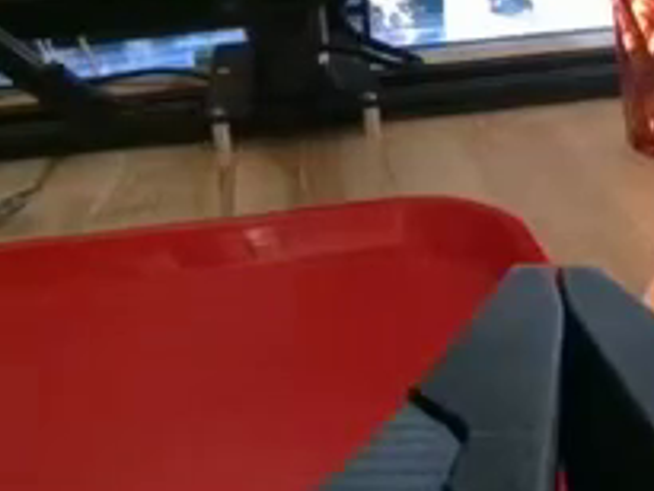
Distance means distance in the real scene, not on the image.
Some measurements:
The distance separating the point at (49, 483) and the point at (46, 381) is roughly 75 millimeters.
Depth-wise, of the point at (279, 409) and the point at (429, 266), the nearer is the point at (279, 409).
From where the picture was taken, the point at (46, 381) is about 480 millimeters away.
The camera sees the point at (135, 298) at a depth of 538 millimeters.
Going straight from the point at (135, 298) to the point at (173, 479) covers 149 millimeters.
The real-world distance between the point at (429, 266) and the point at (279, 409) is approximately 136 millimeters.
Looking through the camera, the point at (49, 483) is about 415 millimeters away.
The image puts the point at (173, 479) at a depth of 408 millimeters.
